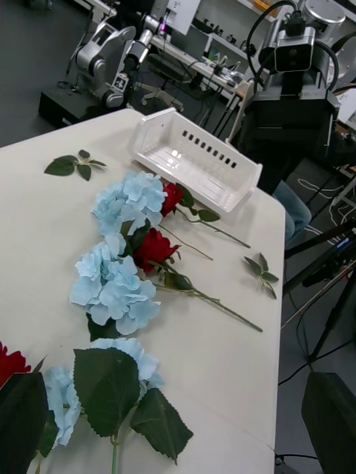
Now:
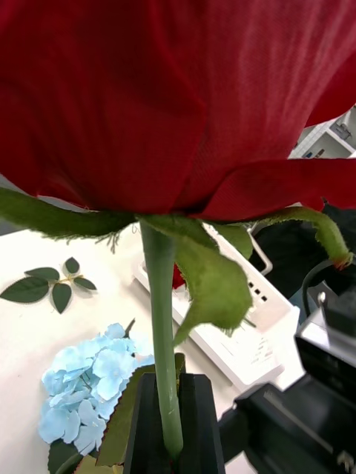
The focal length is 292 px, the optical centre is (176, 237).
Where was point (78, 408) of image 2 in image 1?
[120, 213]
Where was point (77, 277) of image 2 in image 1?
[90, 161]
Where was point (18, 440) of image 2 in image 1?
[89, 237]
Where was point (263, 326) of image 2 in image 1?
[237, 186]
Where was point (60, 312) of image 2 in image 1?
[87, 180]
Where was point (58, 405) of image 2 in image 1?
[107, 217]
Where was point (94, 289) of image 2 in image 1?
[105, 166]
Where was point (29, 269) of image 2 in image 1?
[56, 158]
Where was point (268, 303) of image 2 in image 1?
[237, 167]
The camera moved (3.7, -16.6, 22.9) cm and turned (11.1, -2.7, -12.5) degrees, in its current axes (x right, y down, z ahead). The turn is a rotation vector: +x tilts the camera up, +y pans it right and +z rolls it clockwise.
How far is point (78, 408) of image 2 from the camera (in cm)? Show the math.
Same point in image 1: (120, 213)
Lens distortion: small
Corrected for the turn = (120, 213) rotated by (-11.1, 2.7, 12.5) degrees = (134, 259)
Shift in y = 259 - 408 = -149 px
Pixels from centre = 259 - 237 = 22 px
Depth = (focal length * move down - pixels from centre * move ahead) / shift = (292 * (-16.6) - 22 * 22.9) / (-149) = (-4847.2 - 503.8) / (-149) = -5351 / (-149) = 35.9 cm
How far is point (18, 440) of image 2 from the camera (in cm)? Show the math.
Same point in image 1: (89, 237)
Lens distortion: too large to triangulate
Depth ~ 34.2 cm
